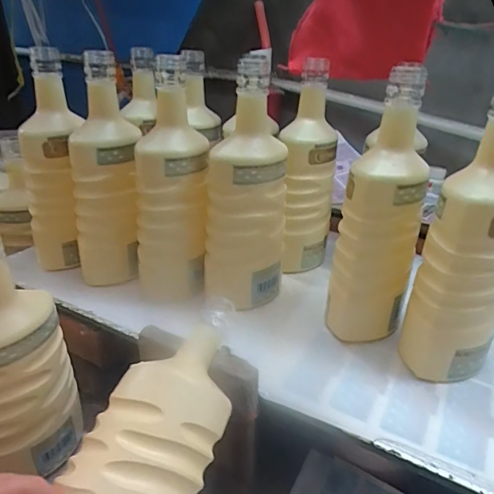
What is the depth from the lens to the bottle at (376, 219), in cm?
40.6
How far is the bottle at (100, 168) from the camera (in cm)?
47.5
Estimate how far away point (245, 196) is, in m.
0.414
